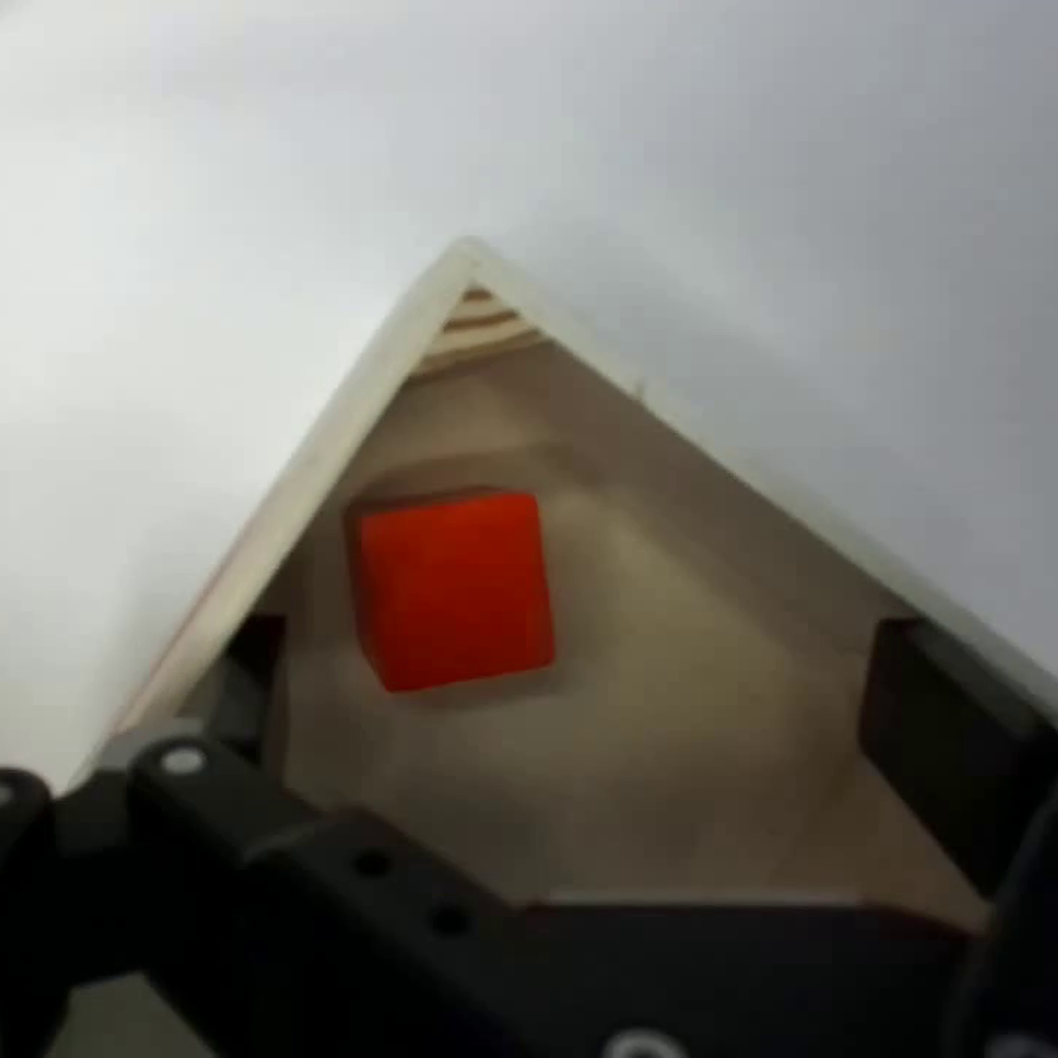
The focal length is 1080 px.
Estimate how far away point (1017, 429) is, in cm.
21.8
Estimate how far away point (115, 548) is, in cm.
20.0
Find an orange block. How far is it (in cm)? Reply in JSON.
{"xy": [443, 553], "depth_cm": 18.1}
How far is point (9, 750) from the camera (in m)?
0.201
